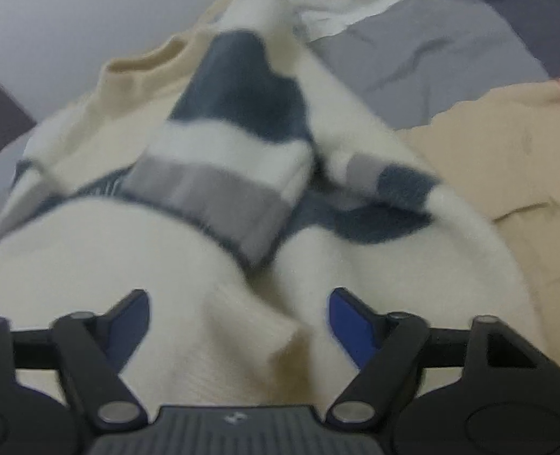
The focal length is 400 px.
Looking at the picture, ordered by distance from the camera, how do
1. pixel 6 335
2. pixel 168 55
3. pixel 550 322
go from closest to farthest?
pixel 6 335 < pixel 550 322 < pixel 168 55

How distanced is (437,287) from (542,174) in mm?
88

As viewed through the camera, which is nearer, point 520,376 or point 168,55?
point 520,376

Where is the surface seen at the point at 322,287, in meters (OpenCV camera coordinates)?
(0.021, 0.029, 0.190)

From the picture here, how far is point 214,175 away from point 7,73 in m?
1.191

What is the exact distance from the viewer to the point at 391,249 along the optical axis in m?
0.198

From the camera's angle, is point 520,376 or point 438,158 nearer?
point 520,376

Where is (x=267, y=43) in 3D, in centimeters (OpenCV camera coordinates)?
(-0.8, -14.8, 29.7)

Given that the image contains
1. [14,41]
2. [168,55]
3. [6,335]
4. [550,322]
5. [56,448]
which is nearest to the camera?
[56,448]

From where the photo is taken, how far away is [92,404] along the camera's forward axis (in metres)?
0.057

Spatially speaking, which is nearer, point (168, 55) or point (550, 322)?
point (550, 322)

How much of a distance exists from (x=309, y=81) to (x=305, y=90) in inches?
0.58

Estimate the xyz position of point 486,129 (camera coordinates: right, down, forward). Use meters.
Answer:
(0.130, -0.059, 0.219)

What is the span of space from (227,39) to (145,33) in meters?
0.856

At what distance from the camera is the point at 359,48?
0.331 meters

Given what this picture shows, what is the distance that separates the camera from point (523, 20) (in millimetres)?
244

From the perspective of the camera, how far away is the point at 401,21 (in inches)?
12.54

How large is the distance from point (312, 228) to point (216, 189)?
65 millimetres

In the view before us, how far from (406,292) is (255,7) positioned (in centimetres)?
26.4

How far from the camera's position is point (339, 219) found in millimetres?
223

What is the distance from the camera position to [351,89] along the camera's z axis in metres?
0.308

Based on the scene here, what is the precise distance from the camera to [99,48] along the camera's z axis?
3.228 feet

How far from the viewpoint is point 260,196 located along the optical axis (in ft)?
0.755
